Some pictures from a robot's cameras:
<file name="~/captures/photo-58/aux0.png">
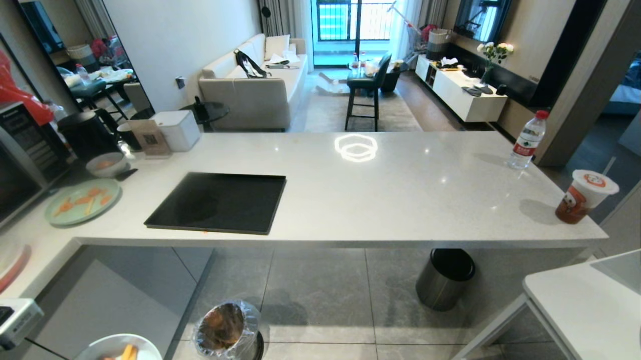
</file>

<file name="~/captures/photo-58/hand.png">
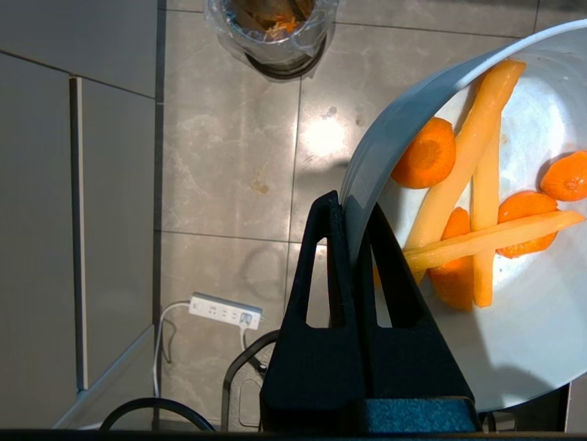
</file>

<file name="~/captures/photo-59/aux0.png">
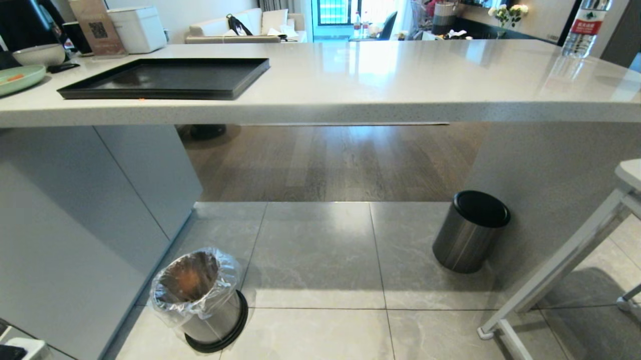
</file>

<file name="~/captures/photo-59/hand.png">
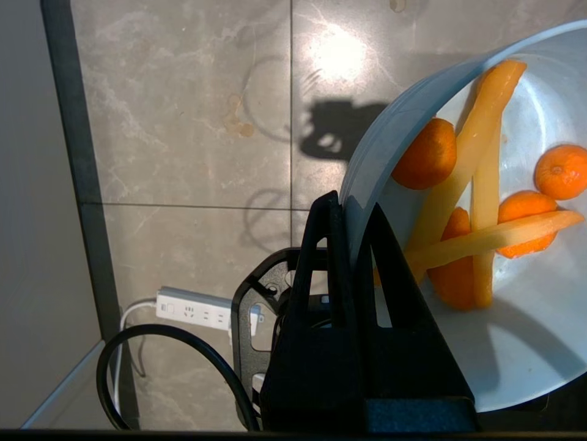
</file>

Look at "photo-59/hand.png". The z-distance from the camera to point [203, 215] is 780 mm.
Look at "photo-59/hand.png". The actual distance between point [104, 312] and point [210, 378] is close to 274 mm.
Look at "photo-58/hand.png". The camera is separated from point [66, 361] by 725 mm.
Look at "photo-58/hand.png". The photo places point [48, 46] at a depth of 613 mm.
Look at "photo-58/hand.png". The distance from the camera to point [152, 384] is 1134 mm.
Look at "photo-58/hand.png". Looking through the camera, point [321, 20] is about 777 mm away.
